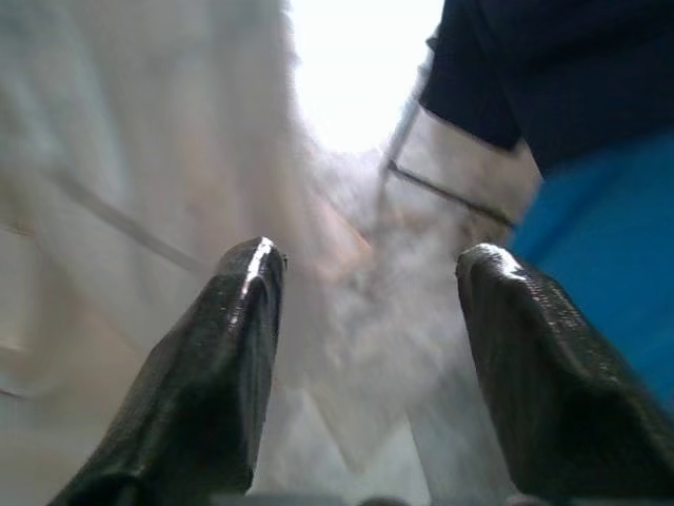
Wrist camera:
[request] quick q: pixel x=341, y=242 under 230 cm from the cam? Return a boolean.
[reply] true
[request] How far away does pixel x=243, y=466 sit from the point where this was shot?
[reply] About 6.9 cm.
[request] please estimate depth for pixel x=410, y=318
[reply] It's roughly 94.7 cm from the lens.
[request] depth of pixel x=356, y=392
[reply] Close to 83.2 cm.
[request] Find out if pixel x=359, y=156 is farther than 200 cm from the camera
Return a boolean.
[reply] false
